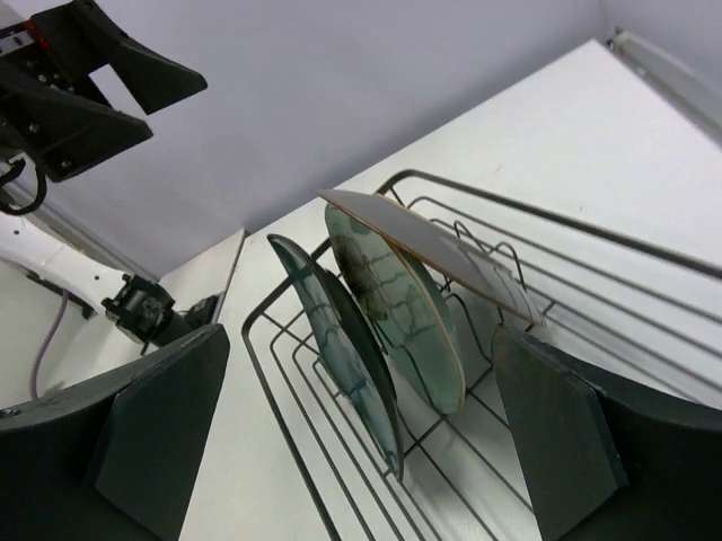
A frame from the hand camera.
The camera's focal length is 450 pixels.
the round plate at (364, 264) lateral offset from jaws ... 0.005 m right.
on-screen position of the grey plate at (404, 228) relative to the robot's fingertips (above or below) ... Above.
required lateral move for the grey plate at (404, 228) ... Right.
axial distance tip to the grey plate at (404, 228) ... 0.123 m.
